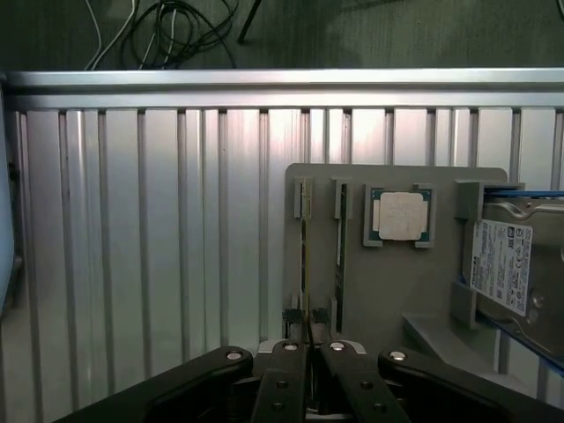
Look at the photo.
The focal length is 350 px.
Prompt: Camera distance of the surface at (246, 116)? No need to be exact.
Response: approx. 33 centimetres

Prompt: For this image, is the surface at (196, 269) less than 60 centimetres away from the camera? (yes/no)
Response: yes

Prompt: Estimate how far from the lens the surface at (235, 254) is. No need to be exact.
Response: approx. 34 centimetres

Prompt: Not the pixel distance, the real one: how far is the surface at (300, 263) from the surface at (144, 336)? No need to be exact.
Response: approx. 18 centimetres

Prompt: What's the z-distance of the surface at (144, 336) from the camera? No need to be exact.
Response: approx. 35 centimetres

